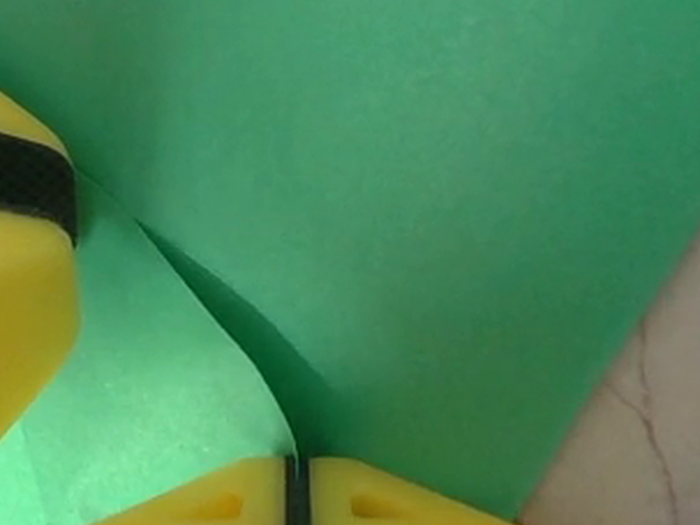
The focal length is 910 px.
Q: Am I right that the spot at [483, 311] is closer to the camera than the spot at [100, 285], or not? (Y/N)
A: Y
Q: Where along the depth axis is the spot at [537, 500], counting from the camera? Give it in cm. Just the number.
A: 8.2
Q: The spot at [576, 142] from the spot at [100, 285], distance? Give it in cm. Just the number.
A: 6.2
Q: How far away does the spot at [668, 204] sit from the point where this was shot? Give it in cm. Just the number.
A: 6.6
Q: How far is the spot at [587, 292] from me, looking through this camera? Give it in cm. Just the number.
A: 7.2
